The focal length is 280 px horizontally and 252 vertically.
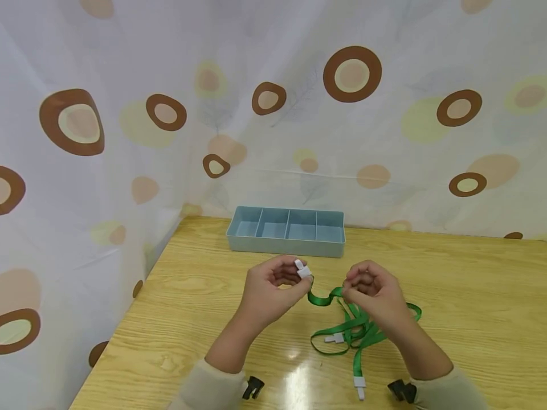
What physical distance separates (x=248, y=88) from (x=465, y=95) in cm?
38.9

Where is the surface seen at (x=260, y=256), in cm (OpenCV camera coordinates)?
(-3.2, 14.3, 71.0)

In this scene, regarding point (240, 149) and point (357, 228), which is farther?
point (357, 228)

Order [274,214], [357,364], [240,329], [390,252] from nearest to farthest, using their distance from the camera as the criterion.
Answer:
[240,329], [357,364], [390,252], [274,214]

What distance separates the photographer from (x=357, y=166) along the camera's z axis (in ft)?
2.045

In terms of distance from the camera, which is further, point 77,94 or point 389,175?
point 389,175

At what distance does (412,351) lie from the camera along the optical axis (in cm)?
37.3

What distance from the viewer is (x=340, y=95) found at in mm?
517

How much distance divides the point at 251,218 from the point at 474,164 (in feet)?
1.834

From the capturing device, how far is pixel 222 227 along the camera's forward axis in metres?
0.789

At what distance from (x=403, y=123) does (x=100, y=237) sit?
0.602m

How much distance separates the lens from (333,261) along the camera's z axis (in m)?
0.687

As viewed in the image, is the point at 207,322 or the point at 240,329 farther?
the point at 207,322

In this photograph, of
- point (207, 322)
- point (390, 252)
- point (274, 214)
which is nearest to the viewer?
point (207, 322)

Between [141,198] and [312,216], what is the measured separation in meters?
0.407

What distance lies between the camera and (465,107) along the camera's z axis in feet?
1.593

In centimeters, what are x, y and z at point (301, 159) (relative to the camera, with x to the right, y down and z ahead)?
(6.4, -11.4, 63.2)

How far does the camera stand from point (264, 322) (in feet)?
1.308

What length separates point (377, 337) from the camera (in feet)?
1.748

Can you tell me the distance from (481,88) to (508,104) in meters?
0.064

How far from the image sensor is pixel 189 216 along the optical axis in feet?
2.800

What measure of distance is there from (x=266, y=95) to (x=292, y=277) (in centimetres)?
36.9

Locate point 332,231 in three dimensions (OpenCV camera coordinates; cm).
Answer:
(16.0, 8.0, 75.0)
